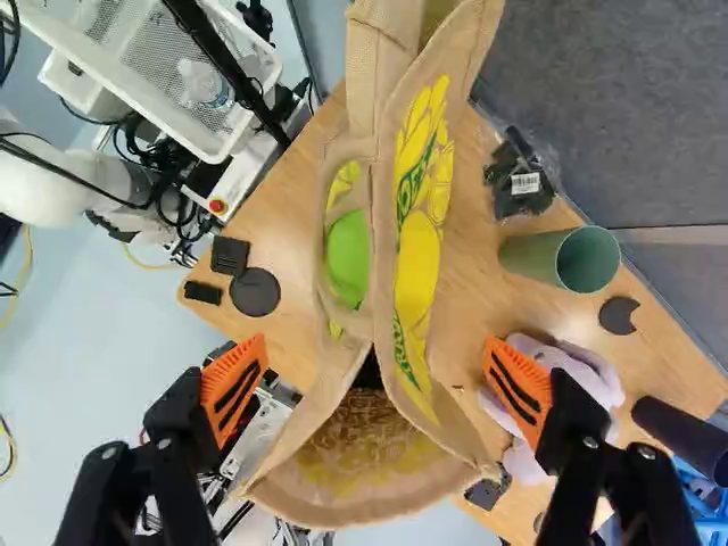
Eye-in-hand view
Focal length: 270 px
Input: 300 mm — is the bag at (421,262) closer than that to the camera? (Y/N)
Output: N
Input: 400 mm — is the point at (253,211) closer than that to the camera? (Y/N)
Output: N
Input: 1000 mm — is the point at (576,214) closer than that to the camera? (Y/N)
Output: Y
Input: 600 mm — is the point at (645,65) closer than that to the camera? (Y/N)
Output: Y
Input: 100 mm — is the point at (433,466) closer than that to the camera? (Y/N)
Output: N
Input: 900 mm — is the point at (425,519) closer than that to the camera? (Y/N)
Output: N
